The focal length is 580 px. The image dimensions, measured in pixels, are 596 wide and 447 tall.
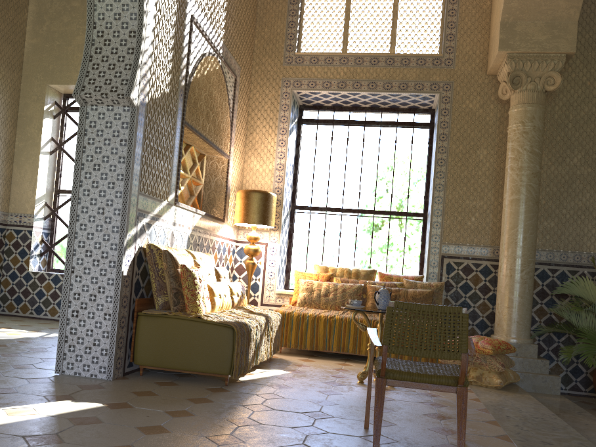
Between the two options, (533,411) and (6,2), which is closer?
(533,411)

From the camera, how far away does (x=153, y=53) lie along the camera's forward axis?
7.08 metres

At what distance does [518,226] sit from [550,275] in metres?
1.41

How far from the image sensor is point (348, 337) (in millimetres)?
9607

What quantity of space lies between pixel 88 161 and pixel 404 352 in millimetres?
4229

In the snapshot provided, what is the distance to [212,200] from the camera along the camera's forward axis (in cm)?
1018

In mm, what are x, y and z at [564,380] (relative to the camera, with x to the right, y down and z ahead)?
(4729, 2784, 10292)

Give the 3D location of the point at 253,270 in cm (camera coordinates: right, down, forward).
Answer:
(-81, 86, 1051)

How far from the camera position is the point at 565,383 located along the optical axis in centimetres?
1029

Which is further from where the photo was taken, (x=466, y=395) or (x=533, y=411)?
(x=533, y=411)

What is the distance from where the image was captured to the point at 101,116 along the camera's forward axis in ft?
21.9

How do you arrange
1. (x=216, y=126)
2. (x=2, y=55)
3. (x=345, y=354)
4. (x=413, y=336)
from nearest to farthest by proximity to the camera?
(x=413, y=336), (x=216, y=126), (x=345, y=354), (x=2, y=55)

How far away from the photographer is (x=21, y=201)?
40.2 feet

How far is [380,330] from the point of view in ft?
25.8

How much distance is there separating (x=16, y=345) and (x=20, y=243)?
4.51m

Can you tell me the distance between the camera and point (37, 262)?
40.6 feet

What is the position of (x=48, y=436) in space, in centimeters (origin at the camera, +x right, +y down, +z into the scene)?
(-185, 158, 418)

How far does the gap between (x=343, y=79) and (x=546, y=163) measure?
4056 mm

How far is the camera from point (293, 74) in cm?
1162

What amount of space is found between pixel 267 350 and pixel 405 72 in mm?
6161

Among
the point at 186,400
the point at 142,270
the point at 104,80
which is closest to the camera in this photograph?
the point at 186,400

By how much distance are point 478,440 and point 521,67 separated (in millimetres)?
6948

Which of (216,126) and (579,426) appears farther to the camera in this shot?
(216,126)
